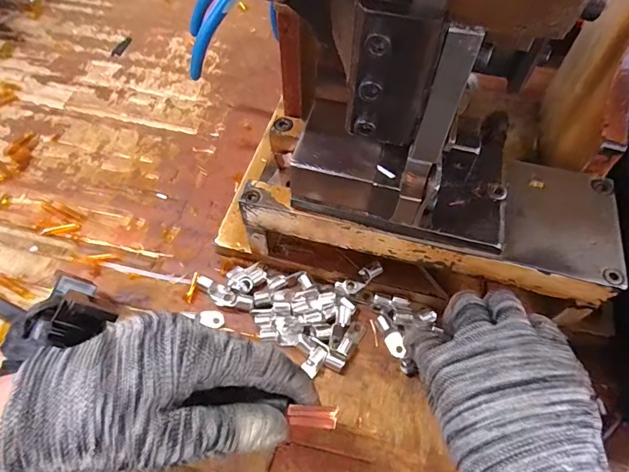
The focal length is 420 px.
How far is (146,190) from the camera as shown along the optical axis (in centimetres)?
38.5

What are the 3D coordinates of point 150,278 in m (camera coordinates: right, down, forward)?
(-0.133, 0.034, 0.338)

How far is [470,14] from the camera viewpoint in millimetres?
143

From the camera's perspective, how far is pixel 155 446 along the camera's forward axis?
17.0 cm

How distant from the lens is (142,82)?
46.3 cm

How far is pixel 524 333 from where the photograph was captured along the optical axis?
22.2 cm

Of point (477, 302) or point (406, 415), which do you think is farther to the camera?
point (406, 415)

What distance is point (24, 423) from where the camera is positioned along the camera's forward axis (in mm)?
162

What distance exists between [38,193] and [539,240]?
0.411 meters

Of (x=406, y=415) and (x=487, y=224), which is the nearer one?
(x=487, y=224)

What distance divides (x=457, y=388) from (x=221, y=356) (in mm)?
119

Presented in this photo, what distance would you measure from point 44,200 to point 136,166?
0.276 ft

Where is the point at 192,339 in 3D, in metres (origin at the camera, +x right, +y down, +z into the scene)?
(-0.053, 0.046, 0.183)

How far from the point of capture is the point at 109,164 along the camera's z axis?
0.400 meters

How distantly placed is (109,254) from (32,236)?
0.074m

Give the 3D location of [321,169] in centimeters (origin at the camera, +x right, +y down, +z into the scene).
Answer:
(0.4, -3.8, 23.5)

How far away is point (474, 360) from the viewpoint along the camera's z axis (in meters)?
0.218

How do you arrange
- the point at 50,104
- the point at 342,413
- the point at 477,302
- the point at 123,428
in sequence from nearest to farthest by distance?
the point at 123,428
the point at 477,302
the point at 342,413
the point at 50,104

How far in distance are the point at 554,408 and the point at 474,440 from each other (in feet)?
0.133

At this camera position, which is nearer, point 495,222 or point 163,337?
point 163,337

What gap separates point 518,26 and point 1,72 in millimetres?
536

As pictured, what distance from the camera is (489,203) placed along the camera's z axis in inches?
10.23

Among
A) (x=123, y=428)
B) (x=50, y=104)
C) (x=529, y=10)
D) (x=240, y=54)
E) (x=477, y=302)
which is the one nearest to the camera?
(x=529, y=10)
